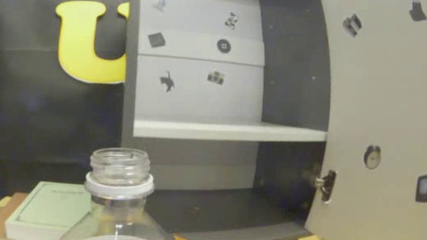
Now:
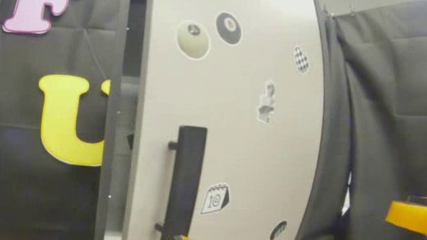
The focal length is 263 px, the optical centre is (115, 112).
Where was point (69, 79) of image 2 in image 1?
[87, 4]
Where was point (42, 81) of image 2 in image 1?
[60, 7]
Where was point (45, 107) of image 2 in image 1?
[63, 30]
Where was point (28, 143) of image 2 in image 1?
[45, 67]
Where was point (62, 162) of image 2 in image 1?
[80, 82]
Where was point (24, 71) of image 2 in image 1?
[41, 2]
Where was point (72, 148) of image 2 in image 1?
[91, 66]
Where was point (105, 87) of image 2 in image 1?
[122, 9]
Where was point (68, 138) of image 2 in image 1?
[87, 56]
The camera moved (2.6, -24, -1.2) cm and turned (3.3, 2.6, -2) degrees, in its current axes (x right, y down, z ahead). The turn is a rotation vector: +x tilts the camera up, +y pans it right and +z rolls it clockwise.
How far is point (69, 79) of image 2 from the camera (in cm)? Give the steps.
In image 1: (87, 4)
Lens distortion: too large to triangulate
Estimated depth ≈ 84.2 cm
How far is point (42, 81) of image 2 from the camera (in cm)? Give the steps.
In image 1: (60, 7)
Lens distortion: too large to triangulate
Estimated depth ≈ 83.1 cm
